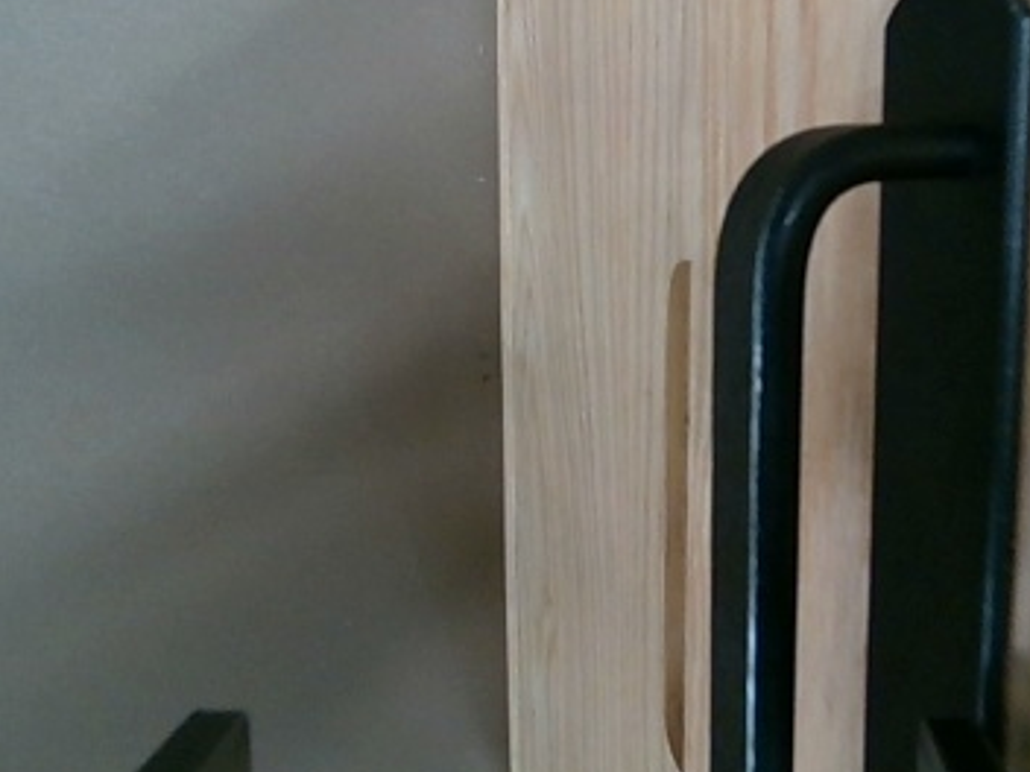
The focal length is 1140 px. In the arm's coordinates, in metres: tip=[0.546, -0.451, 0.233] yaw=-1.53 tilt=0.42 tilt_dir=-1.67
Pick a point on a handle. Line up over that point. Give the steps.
Handle: at (747, 565)
Spot straight below the gripper: (334, 335)
Error right in the picture ≈ 0.014 m
Error up in the picture ≈ 0.025 m (measured in the arm's xy plane; from this camera angle, the point appears below the landing spot)
Picture right, in the arm's axes = (cos(yaw), sin(yaw)) = (cos(-1.53), sin(-1.53)) = (0.041, -0.999)
Picture up, in the arm's axes = (-sin(yaw), cos(yaw)) = (0.999, 0.041)
Move = error right × picture right + error up × picture up = 0.014 × (0.041, -0.999) + 0.025 × (0.999, 0.041) = (0.026, -0.013) m
New position = tip + move = (0.546, -0.451) + (0.026, -0.013) = (0.572, -0.464) m
Distance to move = √(0.026² + (-0.013)²) = 0.029 m
Lined up already (within 0.02 m)? 0.029 ≥ 0.02, so no
